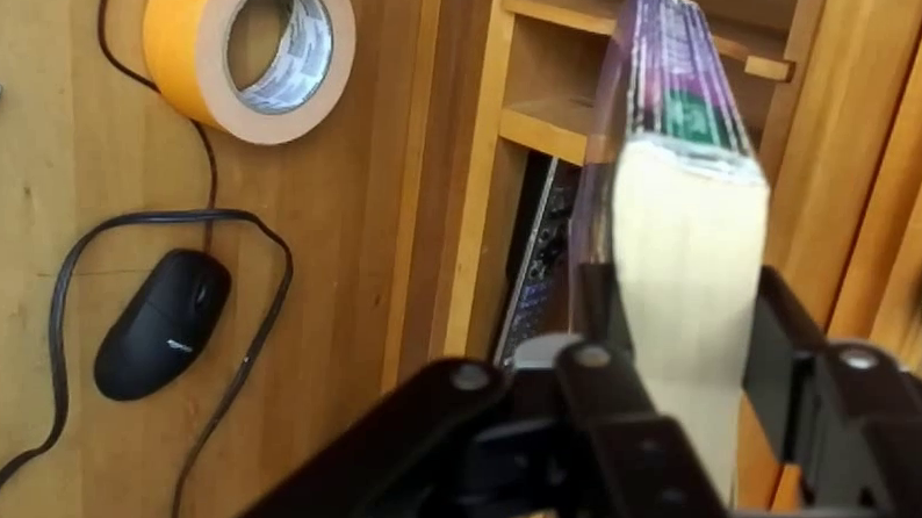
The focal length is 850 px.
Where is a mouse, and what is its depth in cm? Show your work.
Location: (156, 340)
Endpoints: (113, 399), (214, 258)
Span in pixels = sqrt((214 - 113)**2 + (399 - 258)**2) = 173 px
Physical span ~ 10.7 cm
Distance from the camera = focal length * physical span / span in pixels = 850 * 10.7 / 173 = 52.6 cm
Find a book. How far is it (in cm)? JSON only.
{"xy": [671, 195], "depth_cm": 15.7}
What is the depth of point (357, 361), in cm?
73.9
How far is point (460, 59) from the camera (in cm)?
68.1
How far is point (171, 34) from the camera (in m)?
0.469
